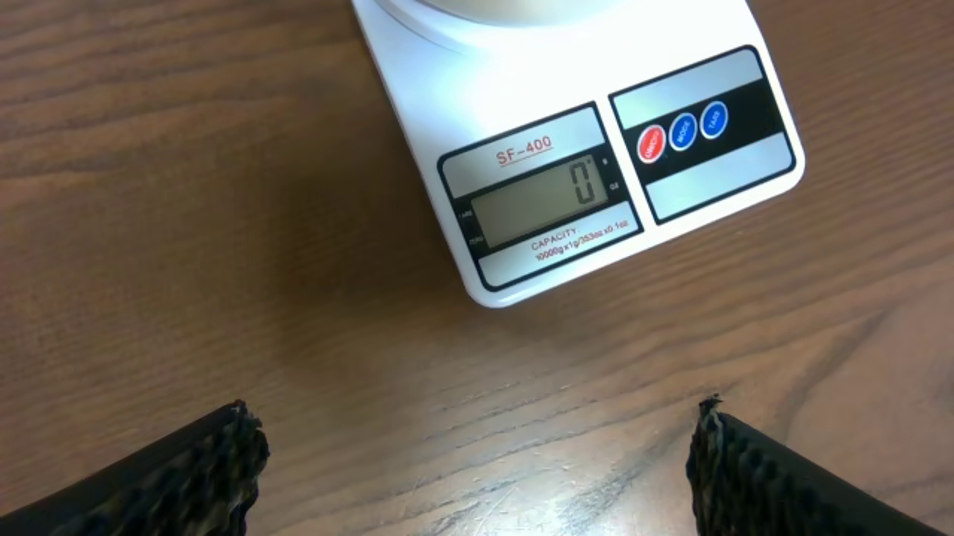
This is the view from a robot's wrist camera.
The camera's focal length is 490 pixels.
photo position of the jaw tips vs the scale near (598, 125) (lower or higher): Lower
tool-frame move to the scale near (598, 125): Right 1.8 inches; up 1.5 inches; forward 4.9 inches
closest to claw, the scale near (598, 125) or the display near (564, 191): The display
